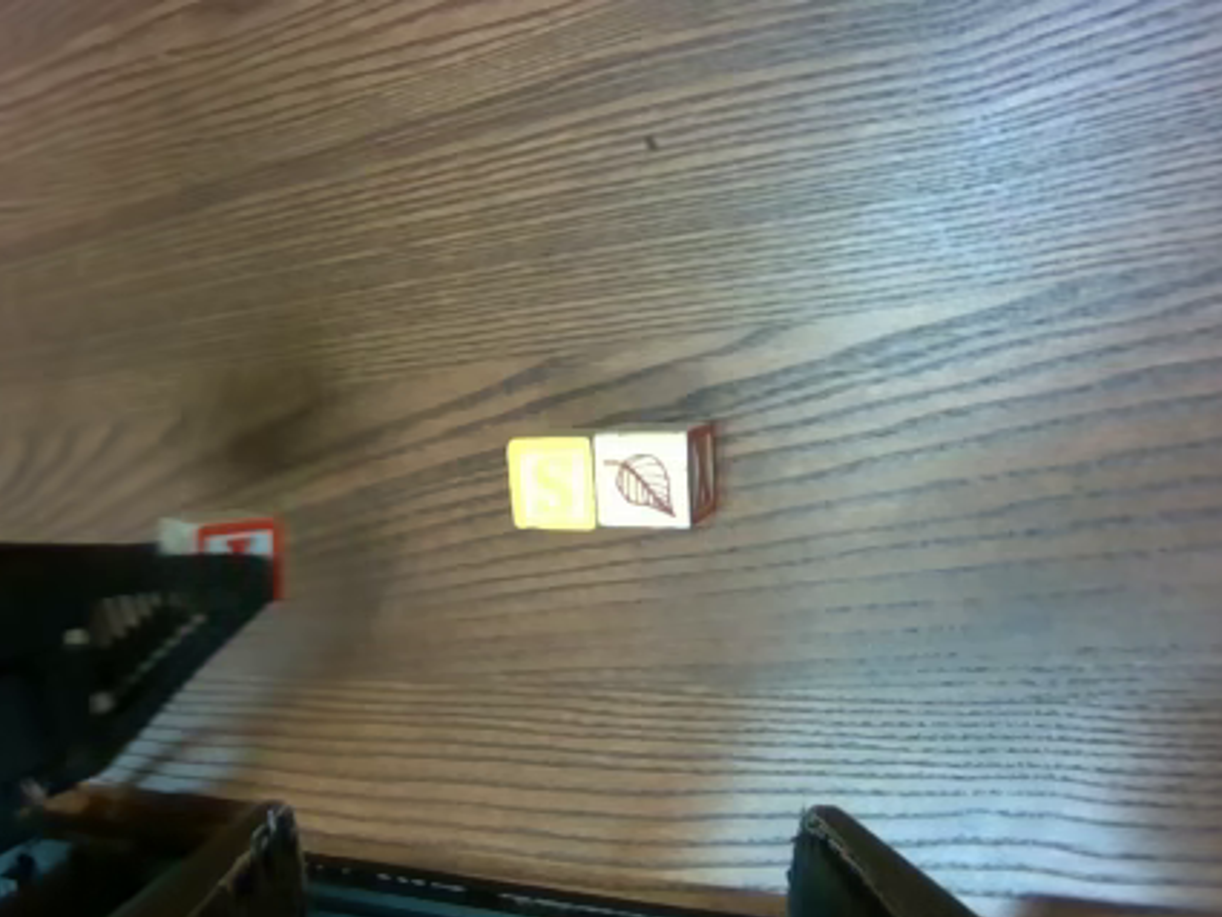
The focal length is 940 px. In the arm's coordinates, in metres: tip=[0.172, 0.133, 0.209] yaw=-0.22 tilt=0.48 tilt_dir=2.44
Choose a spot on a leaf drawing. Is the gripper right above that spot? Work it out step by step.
Leaf drawing: pixel (642, 478)
Spot straight below the gripper: (845, 490)
Error right in the image ~ -0.056 m
Error up in the image ~ 0.004 m
Image right, in the arm's axes = (cos(yaw), sin(yaw)) = (cos(-0.22), sin(-0.22)) = (0.976, -0.218)
Image up, in the arm's axes = (-sin(yaw), cos(yaw)) = (0.218, 0.976)
Move = error right * image right + error up * image up = -0.056 * (0.976, -0.218) + 0.004 * (0.218, 0.976) = (-0.054, 0.016) m
Goal = tip + move = (0.172, 0.133) + (-0.054, 0.016) = (0.118, 0.149) m
Distance to move = sqrt((-0.054)**2 + 0.016**2) = 0.056 m
Lined up (within 0.02 m)? 0.056 >= 0.02, so no
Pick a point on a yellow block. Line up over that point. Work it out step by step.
Yellow block: pixel (553, 461)
Spot straight below the gripper: (845, 490)
Error right in the image ~ -0.087 m
Error up in the image ~ 0.007 m
Image right, in the arm's axes = (cos(yaw), sin(yaw)) = (cos(-0.22), sin(-0.22)) = (0.976, -0.218)
Image up, in the arm's axes = (-sin(yaw), cos(yaw)) = (0.218, 0.976)
Move = error right * image right + error up * image up = -0.087 * (0.976, -0.218) + 0.007 * (0.218, 0.976) = (-0.083, 0.026) m
Goal = tip + move = (0.172, 0.133) + (-0.083, 0.026) = (0.089, 0.159) m
Distance to move = sqrt((-0.083)**2 + 0.026**2) = 0.087 m
Lined up before the move (within 0.02 m)? 0.087 >= 0.02, so no
